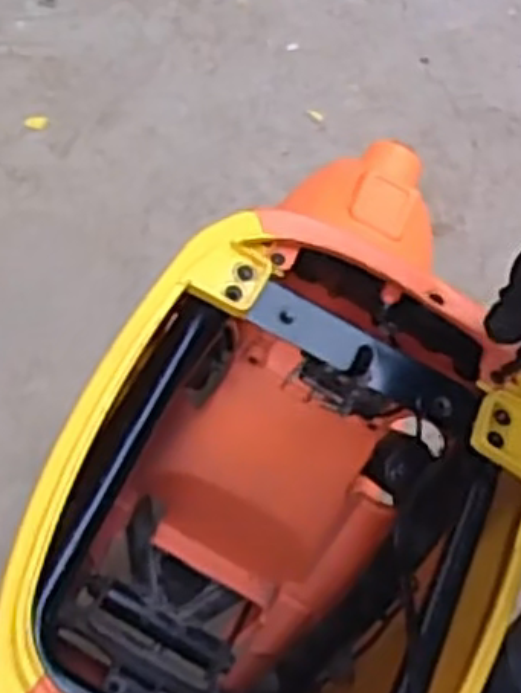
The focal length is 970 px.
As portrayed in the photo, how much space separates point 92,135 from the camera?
4.509 feet

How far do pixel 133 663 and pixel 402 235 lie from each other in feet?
1.406

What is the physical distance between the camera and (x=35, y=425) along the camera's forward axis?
1.203 meters

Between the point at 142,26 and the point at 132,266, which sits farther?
the point at 142,26

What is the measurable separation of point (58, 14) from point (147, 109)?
0.791 feet

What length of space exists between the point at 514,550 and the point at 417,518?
0.091 metres

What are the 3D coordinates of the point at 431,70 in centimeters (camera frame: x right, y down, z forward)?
(26.4, -42.4, 145.9)

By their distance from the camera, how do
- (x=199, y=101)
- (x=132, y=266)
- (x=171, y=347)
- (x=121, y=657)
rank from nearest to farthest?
(x=171, y=347) < (x=121, y=657) < (x=132, y=266) < (x=199, y=101)

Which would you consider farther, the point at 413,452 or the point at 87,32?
the point at 87,32

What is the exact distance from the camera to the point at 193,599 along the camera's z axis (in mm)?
878

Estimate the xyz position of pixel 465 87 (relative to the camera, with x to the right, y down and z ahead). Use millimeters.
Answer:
(314, -397, 1458)

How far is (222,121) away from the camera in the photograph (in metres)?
1.401

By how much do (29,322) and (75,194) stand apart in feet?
0.662

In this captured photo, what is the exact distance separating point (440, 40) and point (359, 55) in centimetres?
13.2

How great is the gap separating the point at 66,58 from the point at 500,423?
104.2cm

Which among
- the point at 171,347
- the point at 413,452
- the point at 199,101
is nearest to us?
the point at 171,347

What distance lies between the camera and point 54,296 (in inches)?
49.75

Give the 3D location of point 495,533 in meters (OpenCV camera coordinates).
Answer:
(0.138, 0.108, 0.599)

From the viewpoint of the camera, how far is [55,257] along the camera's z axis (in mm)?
1283

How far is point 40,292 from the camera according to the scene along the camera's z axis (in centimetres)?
126.4

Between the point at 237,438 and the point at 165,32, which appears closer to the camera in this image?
the point at 237,438

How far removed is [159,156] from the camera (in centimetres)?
135.6

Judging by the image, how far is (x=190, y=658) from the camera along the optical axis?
0.862m
